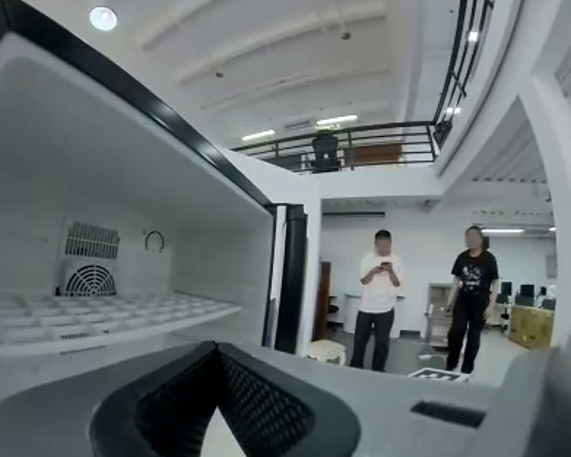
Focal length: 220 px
the spot at pixel <138, 319> depth (from camera):
0.18 m
the spot at pixel <338, 259> distance to camera:
4.37 m
the spot at pixel <250, 41> camera distance:
3.85 m
estimated depth of the spot at pixel <175, 241>:
0.40 m
depth reading for the spot at pixel <15, 240>:
0.13 m
the spot at pixel <215, 79> distance from lens:
4.82 m
distance camera to the spot at pixel <286, 48>:
4.22 m
the spot at pixel <215, 79>–the spot at pixel <138, 319> distance:
6.24 m
